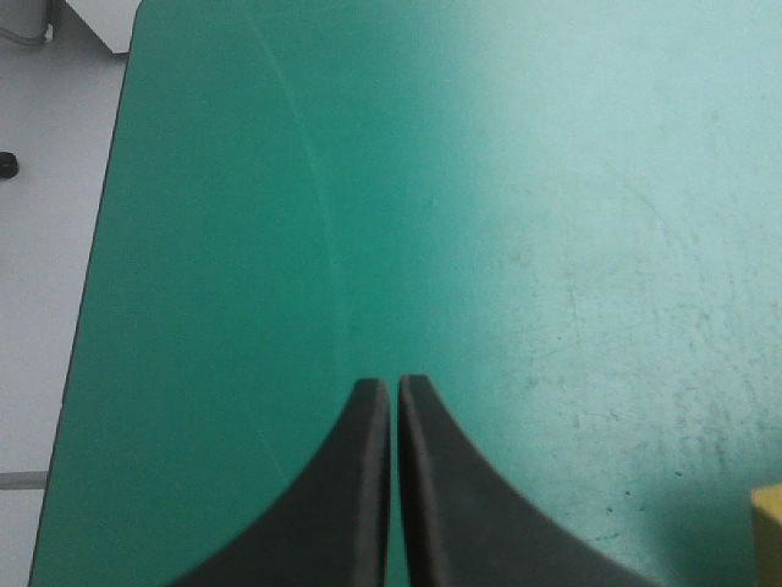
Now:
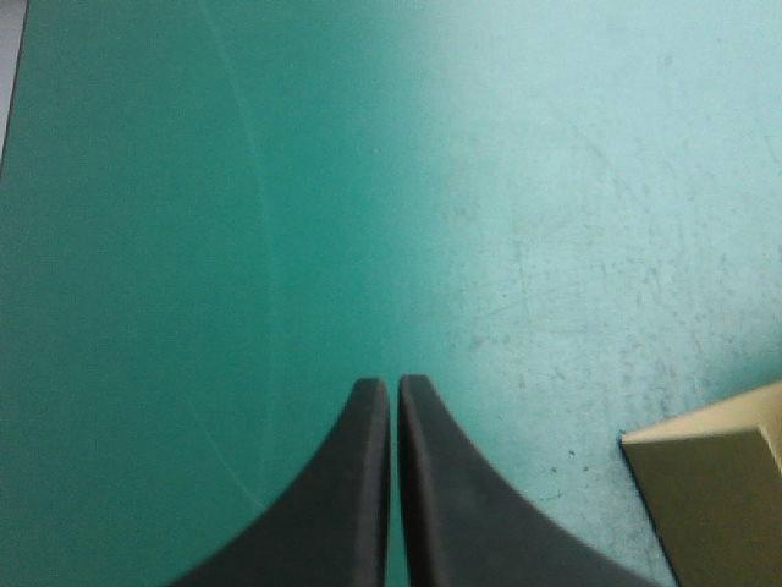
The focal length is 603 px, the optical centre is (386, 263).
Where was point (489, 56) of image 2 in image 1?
[541, 114]
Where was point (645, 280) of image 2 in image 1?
[697, 325]
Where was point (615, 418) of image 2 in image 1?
[670, 460]
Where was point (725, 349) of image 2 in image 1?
[779, 393]
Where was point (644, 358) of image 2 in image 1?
[698, 401]
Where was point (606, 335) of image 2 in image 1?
[660, 378]
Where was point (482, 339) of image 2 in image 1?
[537, 379]
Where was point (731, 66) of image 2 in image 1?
[776, 122]
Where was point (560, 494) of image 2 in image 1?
[616, 534]
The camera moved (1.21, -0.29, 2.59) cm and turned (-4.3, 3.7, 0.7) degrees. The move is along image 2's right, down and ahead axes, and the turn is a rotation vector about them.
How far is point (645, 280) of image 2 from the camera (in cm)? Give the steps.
Same point in image 1: (697, 325)
Lens distortion: small
Corrected for the turn = (697, 325) rotated by (4.3, -3.7, -0.7) degrees = (648, 275)
Disparity in y = 275 − 280 = -5 px, too small to triangulate
Estimated depth ≈ 34.6 cm
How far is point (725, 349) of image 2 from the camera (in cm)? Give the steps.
Same point in image 1: (779, 393)
Lens distortion: small
Corrected for the turn = (779, 393) rotated by (4.3, -3.7, -0.7) degrees = (722, 338)
Disparity in y = 338 − 349 = -11 px
Pixels from centre = 338 − 263 = 75 px
Depth = (focal length × move down − pixels from centre × move ahead) / disparity = (603 × (-0.29) − 75 × 2.59) / (-11) = (-174.87 − 194.25) / (-11) = -369.12 / (-11) = 33.6 cm
